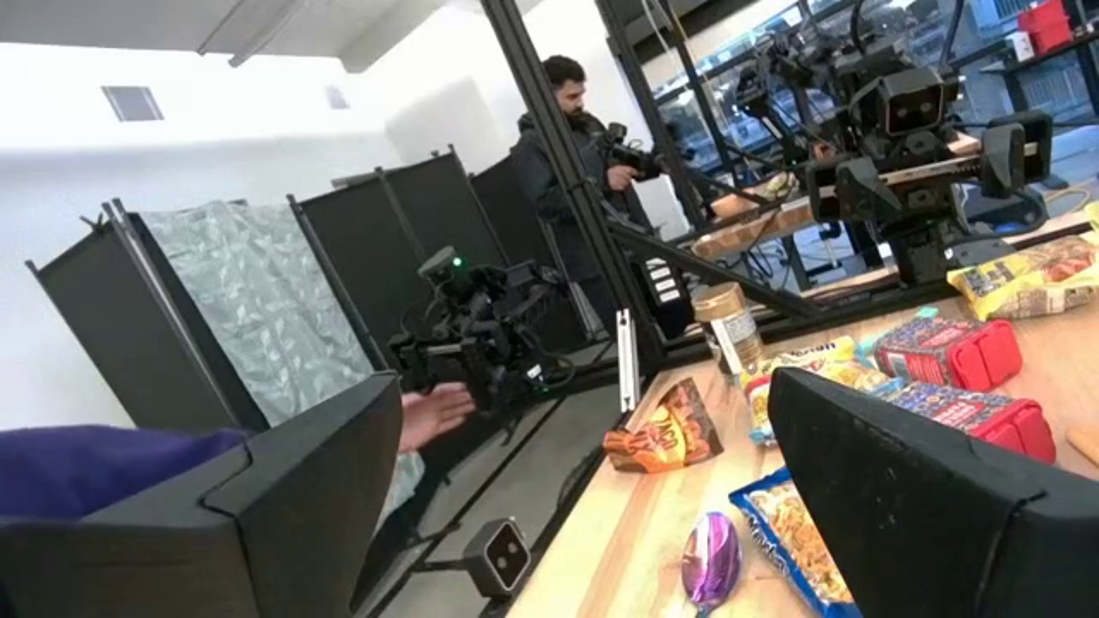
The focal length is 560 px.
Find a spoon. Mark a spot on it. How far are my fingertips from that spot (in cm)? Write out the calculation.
Where the fingertips would meet: pixel (602, 402), depth ≈ 10.9 cm
Spoon: pixel (711, 551), depth ≈ 37.6 cm
Forward = object depth − fingertip depth = 37.6 − 10.9 = 26.7 cm
Right of the fingertips ≈ 10.0 cm
Down from the fingertips ≈ 14.7 cm
Distance = √(forward² + right² + down²) = √(26.7² + 10.0² + 14.7²) = 32.1 cm
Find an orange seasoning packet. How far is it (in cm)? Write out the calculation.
Position in the image: (673, 443)
Opposite edges: (612, 461), (706, 414)
Size in pixels = √((706 − 612)² + (461 − 414)²) = 105 px
Physical size ≈ 10.8 cm
Depth = focal length × physical size / size in pixels = 560 × 10.8 / 105 = 57.6 cm
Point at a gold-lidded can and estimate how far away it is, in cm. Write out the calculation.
Position in the image: (723, 315)
Opposite edges: (707, 342), (755, 323)
Size in pixels = √((755 − 707)² + (342 − 323)²) = 52 px
Physical size ≈ 5.8 cm
Depth = focal length × physical size / size in pixels = 560 × 5.8 / 52 = 62.5 cm
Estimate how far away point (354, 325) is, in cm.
299.2
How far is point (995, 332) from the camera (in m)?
0.443
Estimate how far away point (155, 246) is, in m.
2.285
